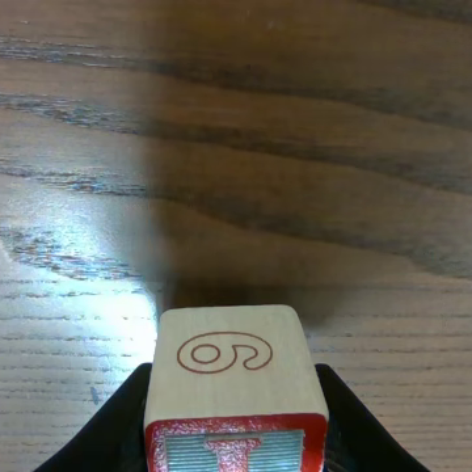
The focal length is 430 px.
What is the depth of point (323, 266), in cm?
9.8
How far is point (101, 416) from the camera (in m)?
0.069
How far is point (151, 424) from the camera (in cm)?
6.9
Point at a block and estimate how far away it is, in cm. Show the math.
Pixel: (236, 412)
Edge pixels: (148, 388), (320, 388)
Size in pixels = 320 - 148 = 172 px
True size ≈ 3.0 cm
Depth = focal length × true size / size in pixels = 430 × 3.0 / 172 = 7.5 cm
